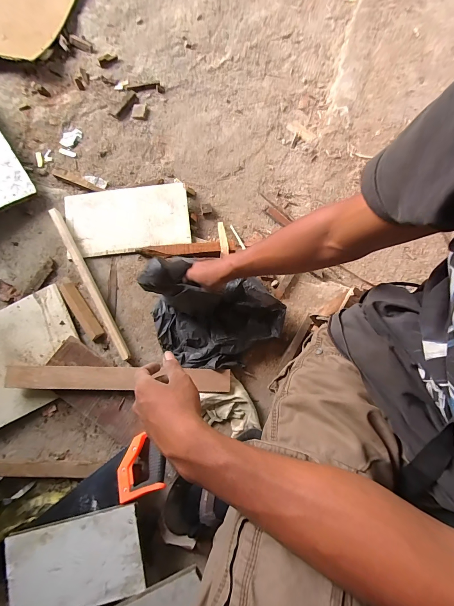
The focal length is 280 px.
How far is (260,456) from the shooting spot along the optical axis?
0.837 feet

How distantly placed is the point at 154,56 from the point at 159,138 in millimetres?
339

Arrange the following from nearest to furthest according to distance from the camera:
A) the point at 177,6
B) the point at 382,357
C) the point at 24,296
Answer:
1. the point at 382,357
2. the point at 24,296
3. the point at 177,6

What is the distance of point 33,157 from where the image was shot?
874 millimetres

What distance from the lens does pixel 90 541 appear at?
547 millimetres

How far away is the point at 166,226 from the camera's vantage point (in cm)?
78.9

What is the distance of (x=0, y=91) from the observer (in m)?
0.914

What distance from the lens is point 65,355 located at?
0.680 meters

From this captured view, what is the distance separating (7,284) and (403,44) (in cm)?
148.0

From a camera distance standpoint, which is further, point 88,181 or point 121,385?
point 88,181

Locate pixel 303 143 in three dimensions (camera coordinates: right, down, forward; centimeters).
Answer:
(24.4, -50.8, 90.4)

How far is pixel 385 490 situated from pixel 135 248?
0.713 m

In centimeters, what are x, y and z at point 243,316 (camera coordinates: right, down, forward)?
(4.0, 3.3, 70.0)

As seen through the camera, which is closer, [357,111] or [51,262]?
[51,262]

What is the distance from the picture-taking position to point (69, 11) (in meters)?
1.005

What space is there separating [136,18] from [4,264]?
969 millimetres

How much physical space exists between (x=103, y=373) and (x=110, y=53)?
1071 mm

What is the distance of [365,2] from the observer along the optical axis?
1030mm

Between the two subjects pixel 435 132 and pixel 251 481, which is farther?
pixel 251 481

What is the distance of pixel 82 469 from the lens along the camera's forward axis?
636mm

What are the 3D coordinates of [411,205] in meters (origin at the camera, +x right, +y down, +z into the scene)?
(0.143, -0.076, 0.220)

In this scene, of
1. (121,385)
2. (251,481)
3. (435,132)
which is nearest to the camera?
(435,132)

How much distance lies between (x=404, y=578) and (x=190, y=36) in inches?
55.45
